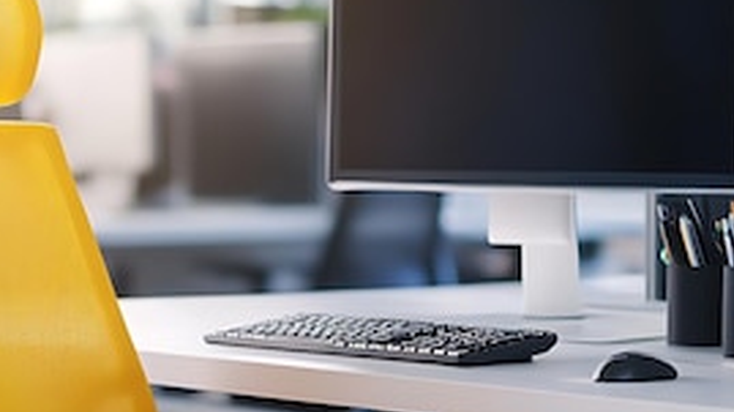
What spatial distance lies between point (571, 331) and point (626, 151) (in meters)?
0.20

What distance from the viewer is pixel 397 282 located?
5359 millimetres

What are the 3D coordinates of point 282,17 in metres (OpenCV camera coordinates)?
(-0.29, -0.64, 7.34)

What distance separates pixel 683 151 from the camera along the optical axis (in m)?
2.22

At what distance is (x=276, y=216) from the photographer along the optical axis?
537 cm

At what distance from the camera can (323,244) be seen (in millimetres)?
5147

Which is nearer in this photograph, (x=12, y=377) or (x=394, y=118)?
(x=12, y=377)

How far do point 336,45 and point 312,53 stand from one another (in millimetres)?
2825

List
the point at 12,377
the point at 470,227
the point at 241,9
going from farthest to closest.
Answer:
the point at 241,9
the point at 470,227
the point at 12,377

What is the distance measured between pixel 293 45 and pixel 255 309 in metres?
2.74

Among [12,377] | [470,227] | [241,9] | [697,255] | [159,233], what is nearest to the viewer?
[12,377]

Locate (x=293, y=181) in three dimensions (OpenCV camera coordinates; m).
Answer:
(-0.19, -0.06, 5.49)

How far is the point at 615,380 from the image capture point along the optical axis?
1761mm

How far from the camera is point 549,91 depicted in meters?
2.30

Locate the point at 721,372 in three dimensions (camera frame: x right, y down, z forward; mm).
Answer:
(305, 144, 1881)

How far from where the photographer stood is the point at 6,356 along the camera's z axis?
183 centimetres

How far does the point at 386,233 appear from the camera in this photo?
529 cm

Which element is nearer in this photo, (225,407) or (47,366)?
(47,366)

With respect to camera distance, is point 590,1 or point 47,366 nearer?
point 47,366

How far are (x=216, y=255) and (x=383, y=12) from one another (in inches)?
111

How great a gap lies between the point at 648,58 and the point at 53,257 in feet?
2.21

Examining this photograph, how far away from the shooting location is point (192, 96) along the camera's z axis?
18.0 feet

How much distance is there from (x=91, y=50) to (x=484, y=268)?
120cm
